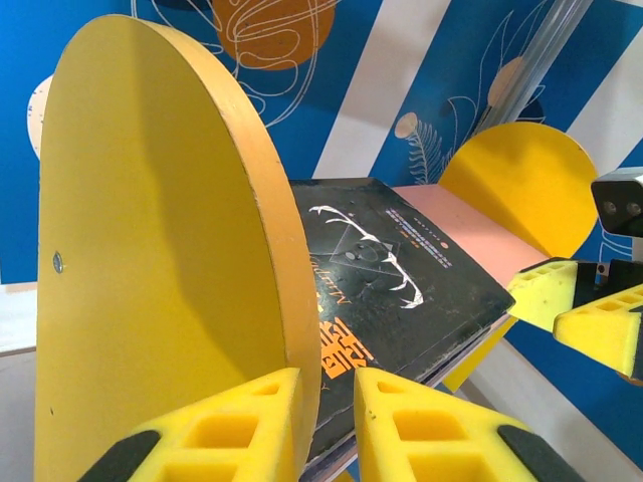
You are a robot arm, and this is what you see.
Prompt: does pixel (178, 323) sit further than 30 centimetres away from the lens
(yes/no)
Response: no

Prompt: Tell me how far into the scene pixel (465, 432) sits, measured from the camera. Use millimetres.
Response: Looks like 63 millimetres.

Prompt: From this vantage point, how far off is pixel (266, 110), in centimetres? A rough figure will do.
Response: Approximately 54 centimetres.

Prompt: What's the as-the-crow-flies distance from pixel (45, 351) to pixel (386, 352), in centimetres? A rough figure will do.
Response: Somewhere around 22 centimetres.

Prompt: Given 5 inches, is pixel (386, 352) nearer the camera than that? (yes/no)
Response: no

